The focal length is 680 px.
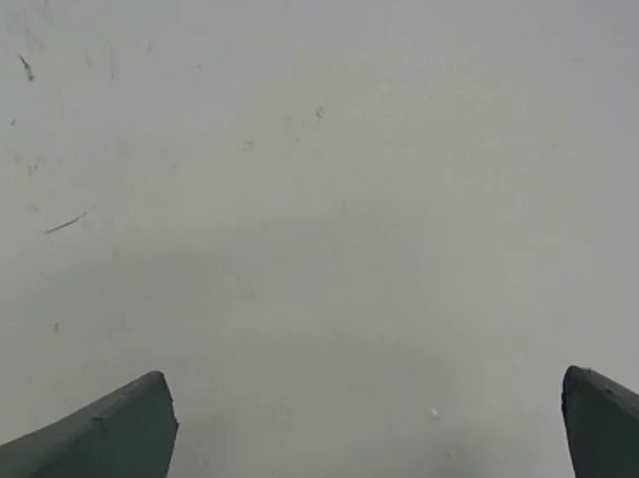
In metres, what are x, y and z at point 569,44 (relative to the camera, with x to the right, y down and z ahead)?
(0.110, -0.085, 0.293)

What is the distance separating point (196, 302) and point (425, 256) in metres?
0.081

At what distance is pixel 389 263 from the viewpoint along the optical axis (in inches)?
9.33

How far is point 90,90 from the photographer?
267 mm

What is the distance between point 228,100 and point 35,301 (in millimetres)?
103

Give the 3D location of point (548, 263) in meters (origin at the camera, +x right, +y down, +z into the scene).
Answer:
(0.084, 0.008, 0.239)

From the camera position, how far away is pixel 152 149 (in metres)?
0.256

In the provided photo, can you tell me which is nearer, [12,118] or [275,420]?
[275,420]

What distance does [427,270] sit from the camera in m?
0.236

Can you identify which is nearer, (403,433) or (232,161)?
(403,433)

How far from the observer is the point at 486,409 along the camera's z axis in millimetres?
213

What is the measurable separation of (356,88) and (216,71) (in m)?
0.055

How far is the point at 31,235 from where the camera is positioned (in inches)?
9.32

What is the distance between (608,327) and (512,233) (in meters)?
0.048

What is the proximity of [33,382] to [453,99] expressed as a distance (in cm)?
18.6

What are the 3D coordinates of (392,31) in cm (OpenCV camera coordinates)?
(3.2, -8.7, 29.0)

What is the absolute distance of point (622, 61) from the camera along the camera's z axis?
0.291 meters

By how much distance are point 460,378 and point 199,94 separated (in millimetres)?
146

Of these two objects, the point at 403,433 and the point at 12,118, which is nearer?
the point at 403,433

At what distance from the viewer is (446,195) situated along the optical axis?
0.824 feet

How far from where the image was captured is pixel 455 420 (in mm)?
211
